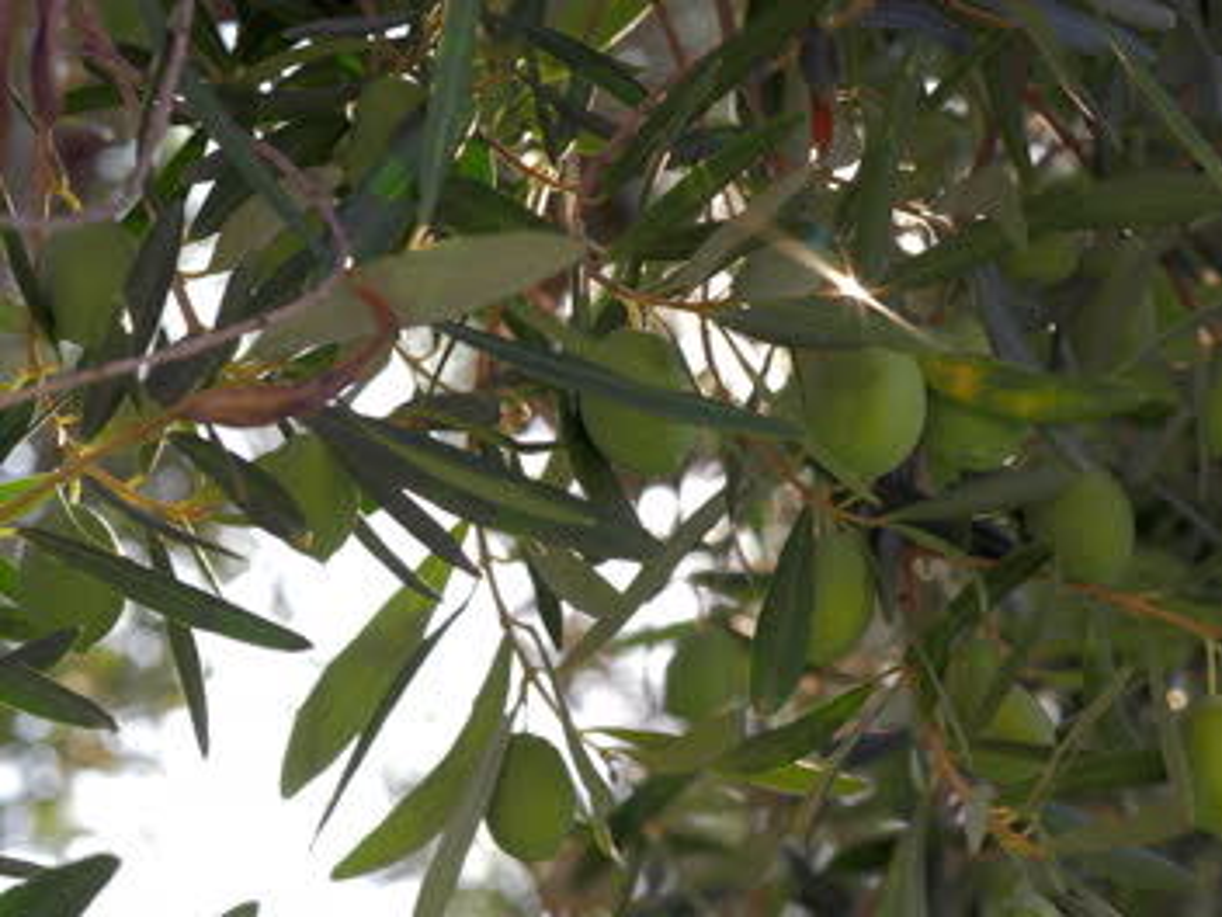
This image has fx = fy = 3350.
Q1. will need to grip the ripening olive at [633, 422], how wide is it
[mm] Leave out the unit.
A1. 16

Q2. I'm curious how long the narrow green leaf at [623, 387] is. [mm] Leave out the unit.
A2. 51

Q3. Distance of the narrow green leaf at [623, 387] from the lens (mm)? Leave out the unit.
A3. 462

